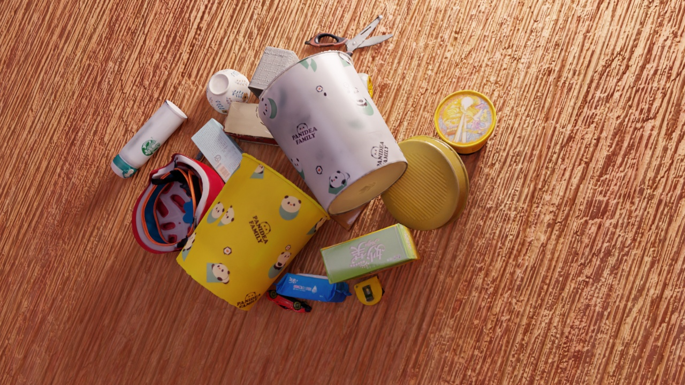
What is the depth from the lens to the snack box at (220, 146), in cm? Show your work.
Edge pixels: (201, 127), (236, 169)
True size across the line of sight: about 13.3 cm
Size in pixels = sqrt((236 - 201)^2 + (169 - 127)^2) = 55 px
Focal length: about 490 px
Distance = focal length * true size / size in pixels = 490 * 13.3 / 55 = 118.5 cm
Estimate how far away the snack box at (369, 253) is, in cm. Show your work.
Edge pixels: (324, 268), (413, 239)
True size across the line of sight: about 18.3 cm
Size in pixels = sqrt((413 - 324)^2 + (268 - 239)^2) = 94 px
Distance = focal length * true size / size in pixels = 490 * 18.3 / 94 = 95.4 cm
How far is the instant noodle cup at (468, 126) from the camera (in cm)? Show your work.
Edge pixels: (465, 90), (465, 154)
True size across the line of sight: about 13.4 cm
Size in pixels = 154 - 90 = 64 px
Distance = focal length * true size / size in pixels = 490 * 13.4 / 64 = 102.6 cm
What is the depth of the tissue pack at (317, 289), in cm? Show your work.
Edge pixels: (275, 284), (351, 293)
True size across the line of sight: about 16.3 cm
Size in pixels = sqrt((351 - 275)^2 + (293 - 284)^2) = 77 px
Distance = focal length * true size / size in pixels = 490 * 16.3 / 77 = 103.7 cm
